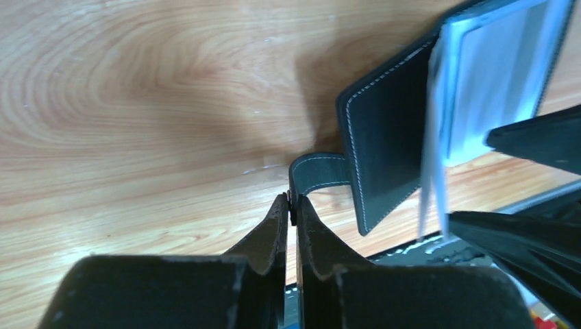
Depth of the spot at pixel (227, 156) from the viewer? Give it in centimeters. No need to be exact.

Roughly 14cm.

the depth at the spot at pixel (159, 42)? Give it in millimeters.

Roughly 104mm.

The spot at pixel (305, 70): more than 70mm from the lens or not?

Yes.

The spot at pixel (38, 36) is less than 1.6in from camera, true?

No.

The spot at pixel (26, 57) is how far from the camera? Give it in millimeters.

Roughly 93mm.

